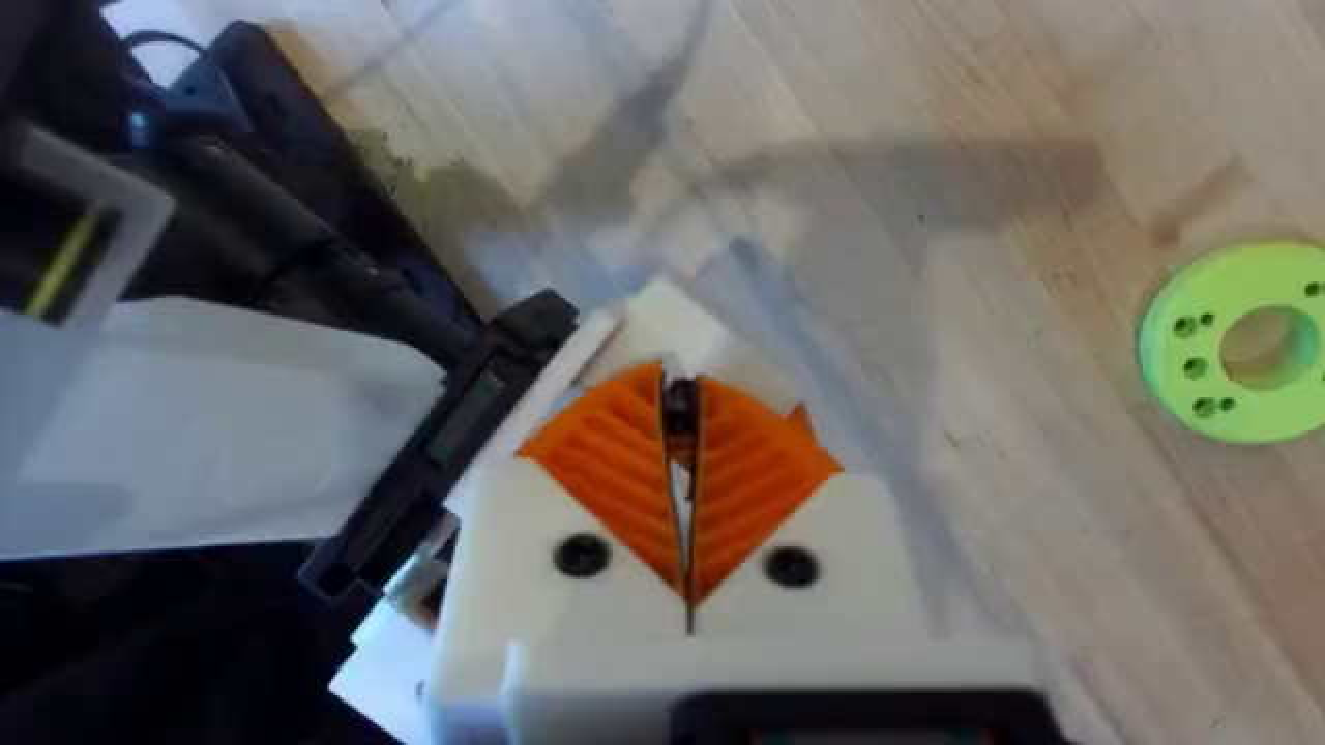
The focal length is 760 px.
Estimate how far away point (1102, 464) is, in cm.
36.8
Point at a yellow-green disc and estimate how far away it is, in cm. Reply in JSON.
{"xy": [1249, 400], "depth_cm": 33.1}
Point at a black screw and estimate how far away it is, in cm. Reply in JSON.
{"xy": [789, 561], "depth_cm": 14.5}
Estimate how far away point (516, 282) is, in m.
0.395
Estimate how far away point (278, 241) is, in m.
0.216
